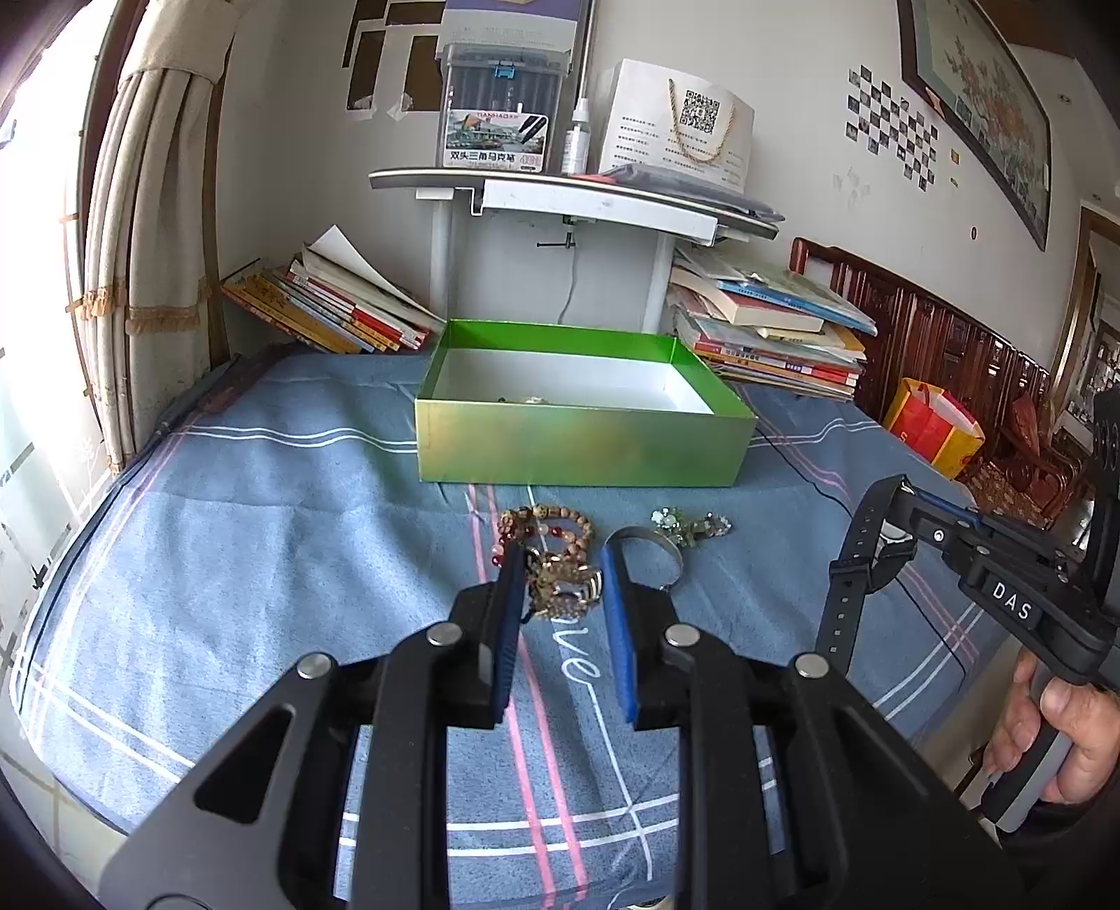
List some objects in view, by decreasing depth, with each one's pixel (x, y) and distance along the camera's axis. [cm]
book: [808, 375], 58.5 cm
book: [703, 348], 58.5 cm
book: [736, 373], 57.5 cm
book: [837, 339], 55.6 cm
book: [735, 269], 51.3 cm
book: [738, 309], 49.1 cm
book: [370, 305], 49.1 cm
book: [304, 330], 48.8 cm
book: [328, 318], 48.4 cm
white paper bag: [689, 124], 46.2 cm
book: [306, 293], 46.1 cm
book: [255, 287], 44.0 cm
book: [333, 246], 42.0 cm
green box: [497, 402], 30.0 cm

